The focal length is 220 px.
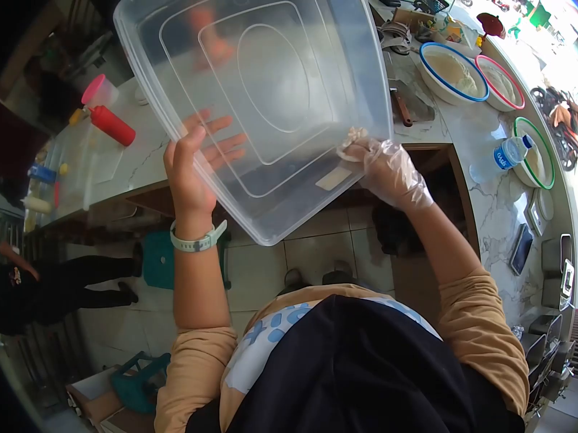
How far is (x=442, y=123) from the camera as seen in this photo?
19.74 inches

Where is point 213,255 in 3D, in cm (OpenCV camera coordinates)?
(-10.0, 5.1, 28.1)

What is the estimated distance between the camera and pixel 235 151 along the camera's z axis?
0.925 feet

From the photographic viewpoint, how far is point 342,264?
3.989 feet

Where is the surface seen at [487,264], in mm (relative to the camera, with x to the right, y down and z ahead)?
(536, 129, 415)

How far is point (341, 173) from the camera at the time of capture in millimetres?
346

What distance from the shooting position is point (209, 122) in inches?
9.63

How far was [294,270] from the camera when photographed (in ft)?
3.95

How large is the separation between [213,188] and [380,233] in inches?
34.13

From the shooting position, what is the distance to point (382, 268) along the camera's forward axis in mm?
1150

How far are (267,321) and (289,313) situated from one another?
0.095ft

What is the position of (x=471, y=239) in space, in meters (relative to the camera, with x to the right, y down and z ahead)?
(0.498, 0.061, 0.458)

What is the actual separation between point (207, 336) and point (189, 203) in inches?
7.27

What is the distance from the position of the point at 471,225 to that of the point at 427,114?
0.33 metres

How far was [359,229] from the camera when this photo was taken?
124.8 centimetres

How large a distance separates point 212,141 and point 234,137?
0.097 feet

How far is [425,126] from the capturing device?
50.7cm
